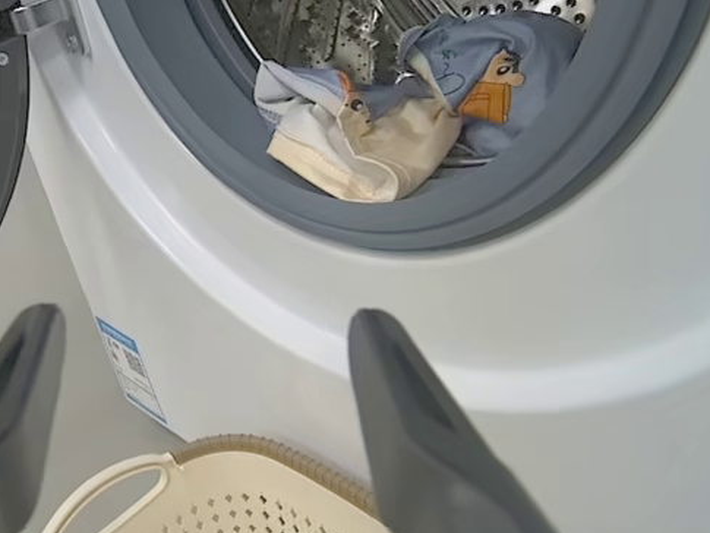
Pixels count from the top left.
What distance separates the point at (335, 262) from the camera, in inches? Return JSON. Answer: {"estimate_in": 15.5}
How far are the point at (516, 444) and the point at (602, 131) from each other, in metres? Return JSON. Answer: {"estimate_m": 0.152}
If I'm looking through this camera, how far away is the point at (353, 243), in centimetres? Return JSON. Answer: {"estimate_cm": 37.8}
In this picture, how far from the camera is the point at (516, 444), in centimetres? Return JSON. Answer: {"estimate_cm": 34.9}
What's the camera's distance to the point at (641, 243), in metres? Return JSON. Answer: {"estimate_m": 0.280}
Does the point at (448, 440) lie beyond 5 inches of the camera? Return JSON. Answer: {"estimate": false}
